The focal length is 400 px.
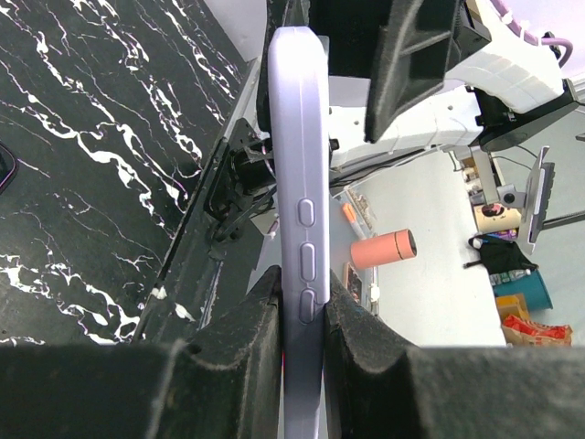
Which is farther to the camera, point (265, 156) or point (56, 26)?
point (265, 156)

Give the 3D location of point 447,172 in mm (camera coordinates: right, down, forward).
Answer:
(1184, -359, 2968)

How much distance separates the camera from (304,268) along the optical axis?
0.099 metres

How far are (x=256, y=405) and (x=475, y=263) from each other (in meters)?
2.707

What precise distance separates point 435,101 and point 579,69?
401 millimetres

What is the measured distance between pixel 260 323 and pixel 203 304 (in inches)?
14.57

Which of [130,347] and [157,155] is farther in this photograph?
[157,155]

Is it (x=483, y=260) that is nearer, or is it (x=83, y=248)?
(x=83, y=248)

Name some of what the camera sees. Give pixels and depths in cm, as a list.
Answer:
- phone case (296, 182): 9.1 cm

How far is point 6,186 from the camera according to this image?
0.283 meters

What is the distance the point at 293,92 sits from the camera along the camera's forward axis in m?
0.084

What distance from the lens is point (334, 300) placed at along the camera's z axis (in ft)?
0.338

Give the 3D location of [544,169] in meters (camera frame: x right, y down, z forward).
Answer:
(0.445, -0.088, 0.676)

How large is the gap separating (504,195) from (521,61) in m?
0.577

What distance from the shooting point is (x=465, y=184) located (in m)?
2.895

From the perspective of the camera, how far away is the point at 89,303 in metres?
0.323

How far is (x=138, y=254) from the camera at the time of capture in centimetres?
38.0

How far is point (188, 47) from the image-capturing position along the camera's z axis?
0.554 m
